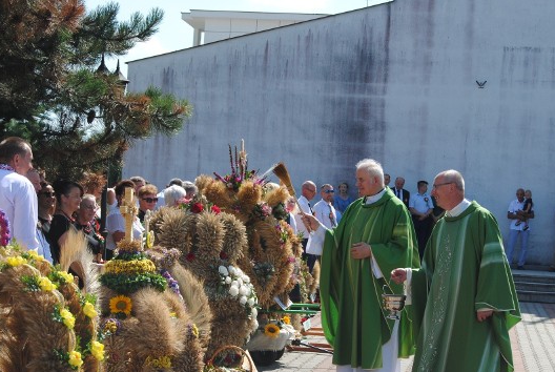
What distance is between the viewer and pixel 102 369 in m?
5.95

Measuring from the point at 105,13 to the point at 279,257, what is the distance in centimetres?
338

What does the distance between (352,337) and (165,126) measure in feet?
12.2

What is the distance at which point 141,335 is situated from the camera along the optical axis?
23.4ft

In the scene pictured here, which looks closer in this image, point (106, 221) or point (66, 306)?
point (66, 306)

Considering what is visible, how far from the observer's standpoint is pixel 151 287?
24.3 ft

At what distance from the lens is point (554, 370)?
12364mm

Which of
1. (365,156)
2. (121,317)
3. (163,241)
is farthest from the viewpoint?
(365,156)

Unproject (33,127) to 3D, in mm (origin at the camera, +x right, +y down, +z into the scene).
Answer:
(-2724, -650, 11819)

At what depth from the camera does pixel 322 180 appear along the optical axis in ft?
87.0

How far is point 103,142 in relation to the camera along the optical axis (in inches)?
476

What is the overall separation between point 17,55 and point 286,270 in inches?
143

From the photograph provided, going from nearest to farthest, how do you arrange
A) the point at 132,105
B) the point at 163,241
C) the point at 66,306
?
the point at 66,306 → the point at 163,241 → the point at 132,105

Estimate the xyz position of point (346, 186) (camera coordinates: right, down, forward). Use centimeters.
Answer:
(164, 1, 2516)

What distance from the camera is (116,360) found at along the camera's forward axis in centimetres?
707

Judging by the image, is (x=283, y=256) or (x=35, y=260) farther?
(x=283, y=256)

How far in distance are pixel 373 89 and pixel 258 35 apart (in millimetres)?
3248

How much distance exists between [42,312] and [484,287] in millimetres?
3511

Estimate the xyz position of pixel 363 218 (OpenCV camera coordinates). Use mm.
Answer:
(808, 302, 9939)

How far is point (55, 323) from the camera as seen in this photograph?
5562 millimetres

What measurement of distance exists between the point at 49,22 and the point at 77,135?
156 cm

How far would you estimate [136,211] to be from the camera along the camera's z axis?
8184 mm

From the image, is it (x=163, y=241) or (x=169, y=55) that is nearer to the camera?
(x=163, y=241)
